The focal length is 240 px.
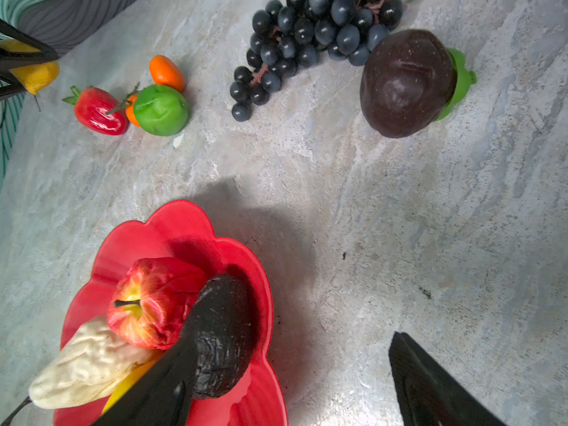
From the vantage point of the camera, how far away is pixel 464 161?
0.163 metres

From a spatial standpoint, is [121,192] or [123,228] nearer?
[123,228]

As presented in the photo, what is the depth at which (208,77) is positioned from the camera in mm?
309

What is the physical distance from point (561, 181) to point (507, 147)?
0.034 meters

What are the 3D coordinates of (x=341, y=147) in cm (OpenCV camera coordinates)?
(5.1, -5.4, 20.7)

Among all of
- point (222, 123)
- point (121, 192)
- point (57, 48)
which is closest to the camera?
point (222, 123)

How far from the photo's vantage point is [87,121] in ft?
1.163

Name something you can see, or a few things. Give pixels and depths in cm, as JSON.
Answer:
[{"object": "dark avocado", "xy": [226, 332], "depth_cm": 16.4}]

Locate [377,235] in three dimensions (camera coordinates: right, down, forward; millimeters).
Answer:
(72, 16, 181)

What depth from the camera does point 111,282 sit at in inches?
10.04

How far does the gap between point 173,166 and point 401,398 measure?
1.013ft

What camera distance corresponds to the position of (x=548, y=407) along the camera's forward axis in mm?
124

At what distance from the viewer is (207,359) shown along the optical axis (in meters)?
0.159

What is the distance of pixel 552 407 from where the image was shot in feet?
0.406

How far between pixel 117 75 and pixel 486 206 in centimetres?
54.5

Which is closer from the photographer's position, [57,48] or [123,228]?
[123,228]

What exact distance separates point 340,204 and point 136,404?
16.8 cm

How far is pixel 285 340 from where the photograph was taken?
0.197 metres
